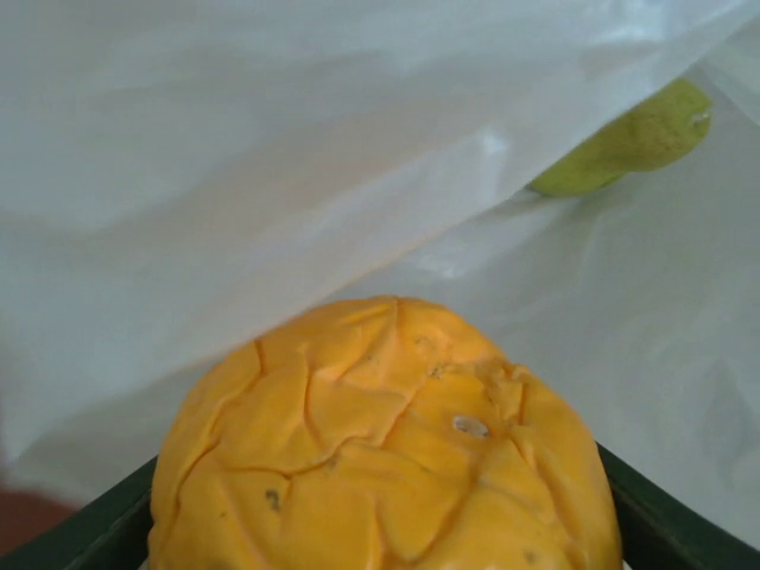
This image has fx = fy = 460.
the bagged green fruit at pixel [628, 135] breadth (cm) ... 2.4
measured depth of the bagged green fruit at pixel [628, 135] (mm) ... 185
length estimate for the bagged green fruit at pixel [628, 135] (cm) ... 7.3
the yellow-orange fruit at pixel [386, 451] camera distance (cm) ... 6.7
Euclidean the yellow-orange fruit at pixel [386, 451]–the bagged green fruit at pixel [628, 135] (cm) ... 17.5
